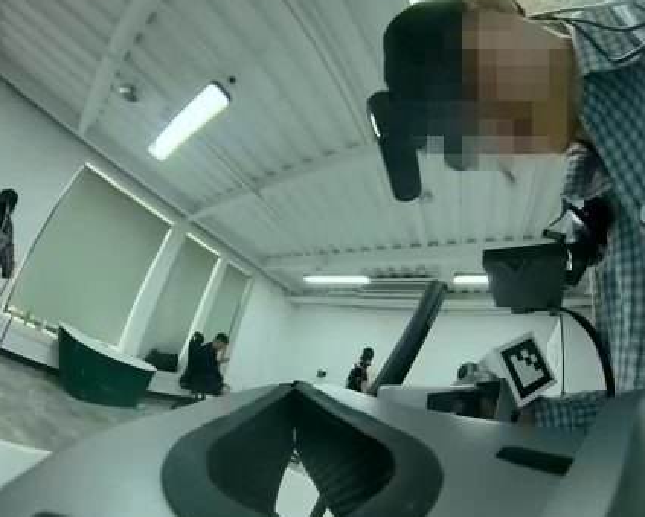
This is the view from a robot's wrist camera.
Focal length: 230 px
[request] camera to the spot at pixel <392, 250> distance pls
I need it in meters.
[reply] 3.698 meters
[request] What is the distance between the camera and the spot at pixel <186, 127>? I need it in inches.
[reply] 67.9 inches
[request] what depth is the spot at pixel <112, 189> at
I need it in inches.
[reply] 102.0 inches
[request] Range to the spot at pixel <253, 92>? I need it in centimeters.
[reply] 183.1 centimeters
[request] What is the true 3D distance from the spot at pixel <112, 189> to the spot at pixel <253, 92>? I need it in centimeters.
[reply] 273.7 centimeters
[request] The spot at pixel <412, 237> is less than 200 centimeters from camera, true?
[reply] no
